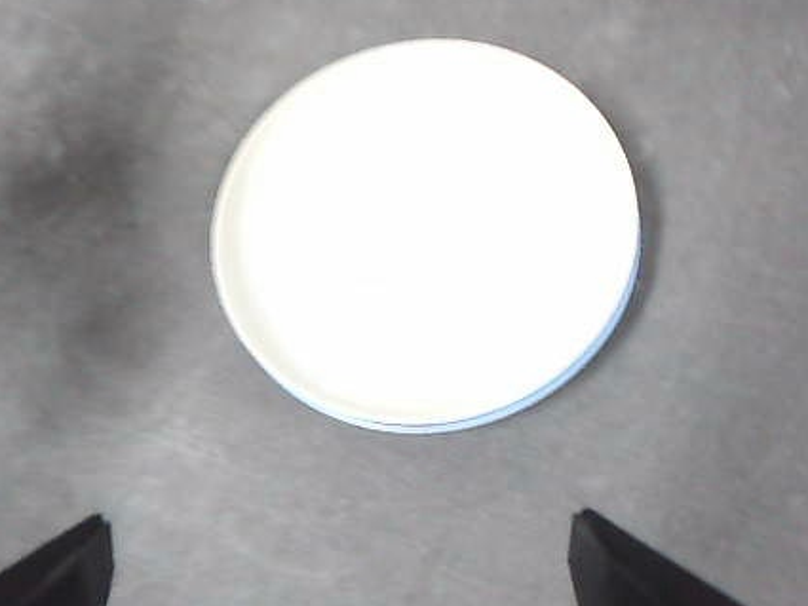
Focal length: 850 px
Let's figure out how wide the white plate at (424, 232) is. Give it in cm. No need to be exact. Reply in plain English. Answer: The real-world width of the white plate at (424, 232) is close to 21 cm.
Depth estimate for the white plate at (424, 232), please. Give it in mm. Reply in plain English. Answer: The white plate at (424, 232) appears at a camera distance of 435 mm.
